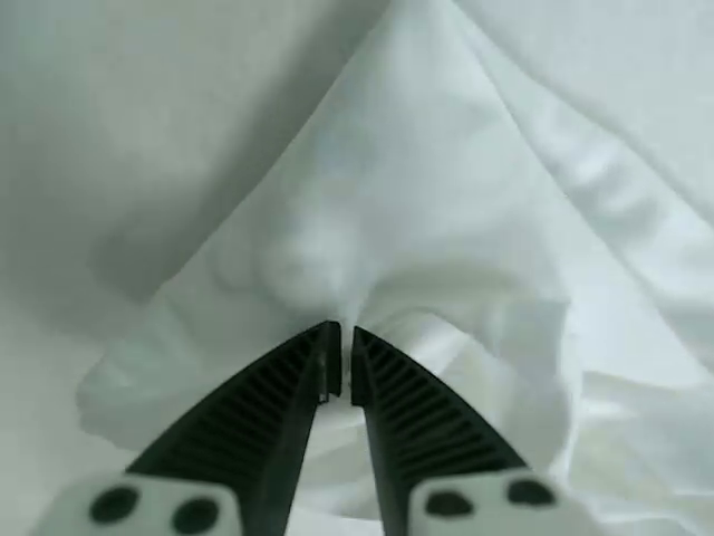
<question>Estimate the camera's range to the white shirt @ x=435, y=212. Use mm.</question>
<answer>137 mm</answer>
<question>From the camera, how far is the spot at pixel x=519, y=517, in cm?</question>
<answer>7.1 cm</answer>
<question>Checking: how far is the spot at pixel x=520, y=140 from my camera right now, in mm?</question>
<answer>130 mm</answer>
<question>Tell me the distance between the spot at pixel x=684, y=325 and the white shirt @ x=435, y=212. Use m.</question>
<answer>0.087 m</answer>
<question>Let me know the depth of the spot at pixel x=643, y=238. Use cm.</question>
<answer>14.4 cm</answer>
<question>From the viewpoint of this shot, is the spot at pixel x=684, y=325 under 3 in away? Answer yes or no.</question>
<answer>no</answer>
